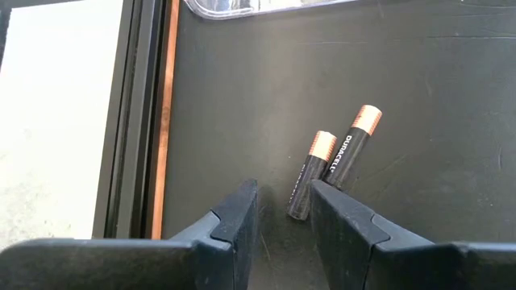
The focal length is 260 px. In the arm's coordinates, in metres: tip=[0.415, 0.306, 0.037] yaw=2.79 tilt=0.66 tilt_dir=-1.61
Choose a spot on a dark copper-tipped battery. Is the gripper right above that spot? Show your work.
Dark copper-tipped battery: at (319, 154)
Going straight down, the gripper lands at: (291, 197)
Error right in the picture ≈ 0.015 m
Error up in the picture ≈ 0.022 m
Picture right, in the arm's axes = (cos(yaw), sin(yaw)) = (cos(2.79), sin(2.79)) = (-0.939, 0.344)
Picture up, in the arm's axes = (-sin(yaw), cos(yaw)) = (-0.344, -0.939)
Move = error right · picture right + error up · picture up = 0.015 · (-0.939, 0.344) + 0.022 · (-0.344, -0.939) = (-0.022, -0.015) m
Goal = tip + move = (0.415, 0.306) + (-0.022, -0.015) = (0.393, 0.291) m
Distance to move = √((-0.022)² + (-0.015)²) = 0.027 m
Lined up (within 0.02 m)? 0.027 ≥ 0.02, so no
